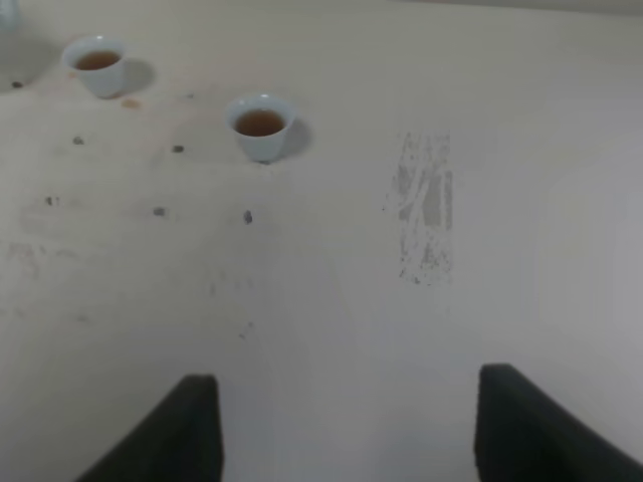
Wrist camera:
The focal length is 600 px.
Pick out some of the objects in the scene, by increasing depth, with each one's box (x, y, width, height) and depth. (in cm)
1. small white tea cup: [226, 93, 69, 70], 51.3 cm
2. small white tea cup: [62, 35, 64, 63], 57.7 cm

